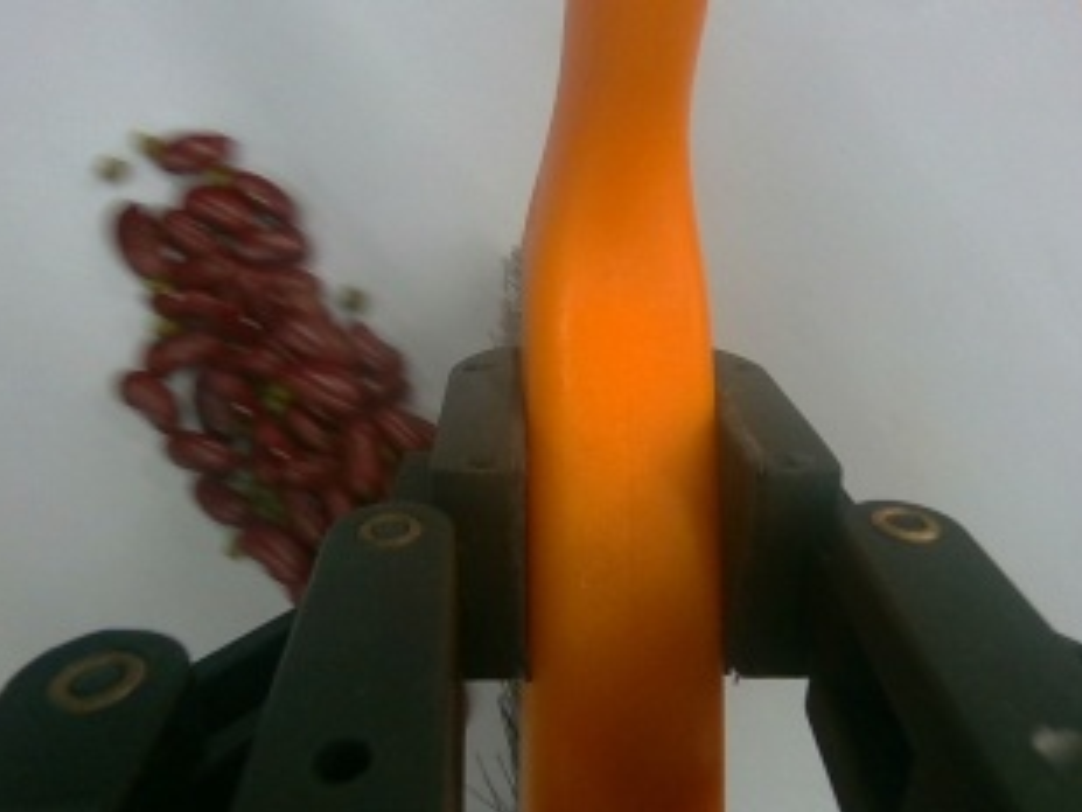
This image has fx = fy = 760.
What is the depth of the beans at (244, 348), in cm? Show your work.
True size ~ 4.3 cm
Edge pixels: (149, 418), (321, 292)
Apparent size = sqrt((321 - 149)**2 + (418 - 292)**2) = 213 px
Distance from the camera = focal length * true size / apparent size = 760 * 4.3 / 213 = 15.3 cm
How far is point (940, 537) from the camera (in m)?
0.070
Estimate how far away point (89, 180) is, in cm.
15.6
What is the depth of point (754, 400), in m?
0.086
